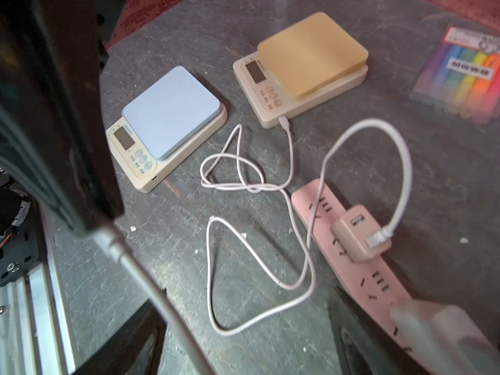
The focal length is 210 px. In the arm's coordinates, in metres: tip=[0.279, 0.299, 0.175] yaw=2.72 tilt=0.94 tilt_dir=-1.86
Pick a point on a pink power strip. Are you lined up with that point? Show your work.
Pink power strip: pixel (368, 280)
Spot straight below the gripper: (270, 299)
Error right in the picture ≈ 0.098 m
Error up in the picture ≈ 0.016 m
Picture right, in the arm's axes = (cos(yaw), sin(yaw)) = (cos(2.72), sin(2.72)) = (-0.912, 0.409)
Picture up, in the arm's axes = (-sin(yaw), cos(yaw)) = (-0.409, -0.912)
Move = error right × picture right + error up × picture up = 0.098 × (-0.912, 0.409) + 0.016 × (-0.409, -0.912) = (-0.096, 0.025) m
Target = tip + move = (0.279, 0.299) + (-0.096, 0.025) = (0.183, 0.324) m
Length of the move = √((-0.096)² + 0.025²) = 0.099 m
Lined up (within 0.02 m)? 0.099 ≥ 0.02, so no
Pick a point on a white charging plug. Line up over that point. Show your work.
White charging plug: pixel (354, 228)
Spot straight below the gripper: (270, 299)
Error right in the picture ≈ 0.080 m
Error up in the picture ≈ 0.052 m
Picture right, in the arm's axes = (cos(yaw), sin(yaw)) = (cos(2.72), sin(2.72)) = (-0.912, 0.409)
Picture up, in the arm's axes = (-sin(yaw), cos(yaw)) = (-0.409, -0.912)
Move = error right × picture right + error up × picture up = 0.080 × (-0.912, 0.409) + 0.052 × (-0.409, -0.912) = (-0.094, -0.015) m
Target = tip + move = (0.279, 0.299) + (-0.094, -0.015) = (0.185, 0.284) m
Length of the move = √((-0.094)² + (-0.015)²) = 0.095 m
Lined up before the move (within 0.02 m)? 0.095 ≥ 0.02, so no
